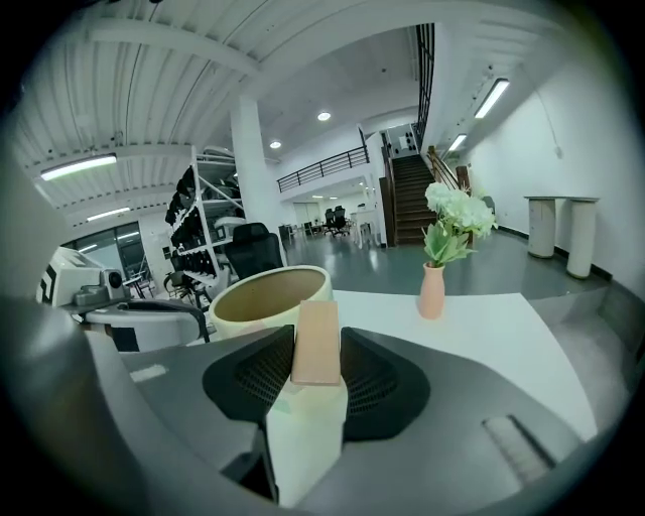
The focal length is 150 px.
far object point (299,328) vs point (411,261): point (411,261)
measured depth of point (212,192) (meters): 1.34
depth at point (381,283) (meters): 1.60
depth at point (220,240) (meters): 1.42
